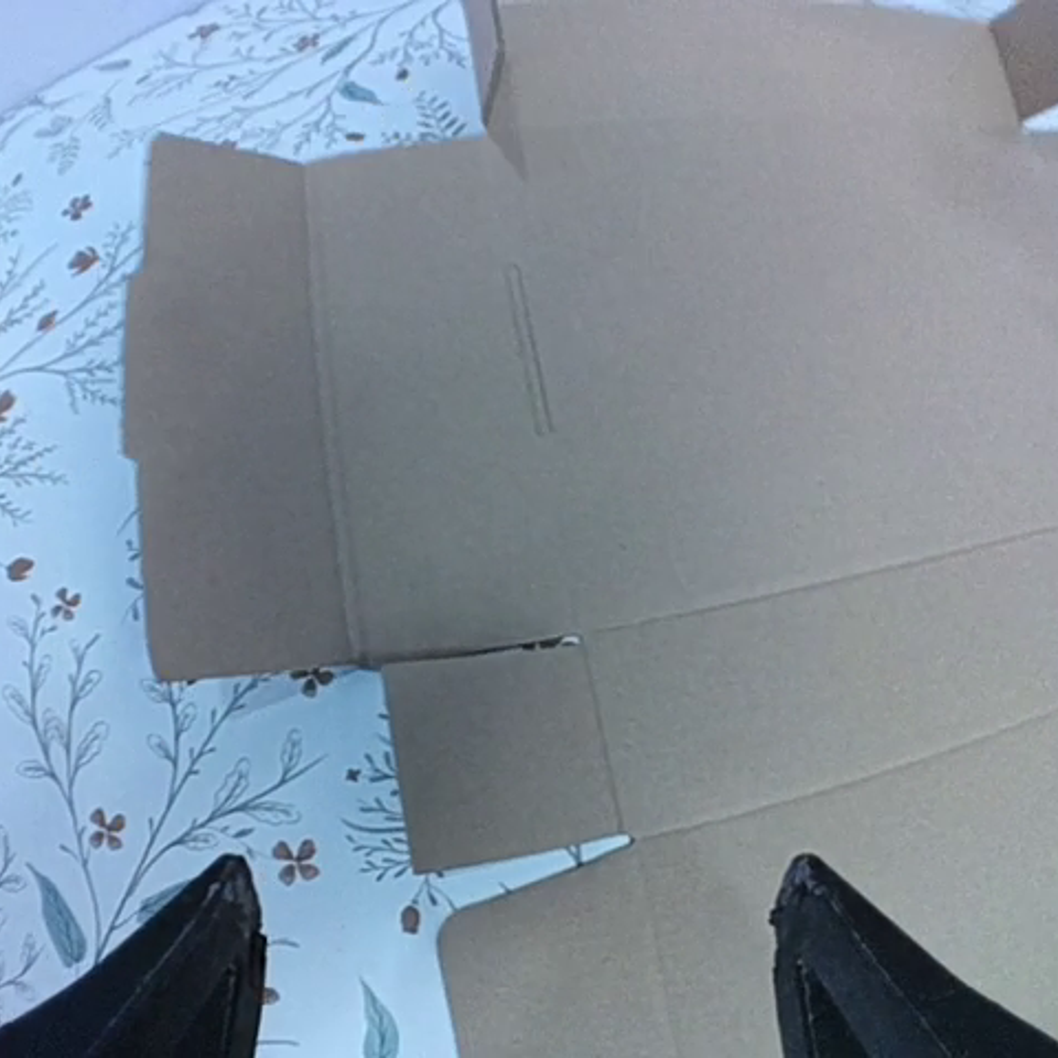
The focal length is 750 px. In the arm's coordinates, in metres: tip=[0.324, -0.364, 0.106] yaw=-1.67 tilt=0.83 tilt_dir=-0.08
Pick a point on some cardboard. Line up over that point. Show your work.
Cardboard: at (779, 375)
Going straight down, the gripper lands at: (527, 861)
Offset right in the image ≈ 0.087 m
Offset up in the image ≈ 0.152 m
Image right, in the arm's axes = (cos(yaw), sin(yaw)) = (cos(-1.67), sin(-1.67)) = (-0.099, -0.995)
Image up, in the arm's axes = (-sin(yaw), cos(yaw)) = (0.995, -0.099)
Move = offset right · image right + offset up · image up = 0.087 · (-0.099, -0.995) + 0.152 · (0.995, -0.099) = (0.143, -0.102) m
Goal = tip + move = (0.324, -0.364) + (0.143, -0.102) = (0.467, -0.466) m
Distance to move = √(0.143² + (-0.102)²) = 0.176 m
Lined up before moving (within 0.02 m)? 0.176 ≥ 0.02, so no
